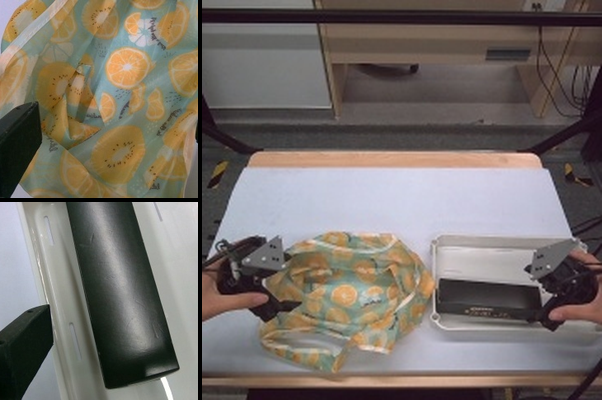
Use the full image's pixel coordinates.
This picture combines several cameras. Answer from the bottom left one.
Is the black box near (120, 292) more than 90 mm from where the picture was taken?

Yes

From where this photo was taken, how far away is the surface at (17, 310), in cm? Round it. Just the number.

17

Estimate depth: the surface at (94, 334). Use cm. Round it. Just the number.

11

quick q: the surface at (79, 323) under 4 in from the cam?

No

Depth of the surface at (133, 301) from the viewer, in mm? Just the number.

116

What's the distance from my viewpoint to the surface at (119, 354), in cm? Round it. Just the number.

11

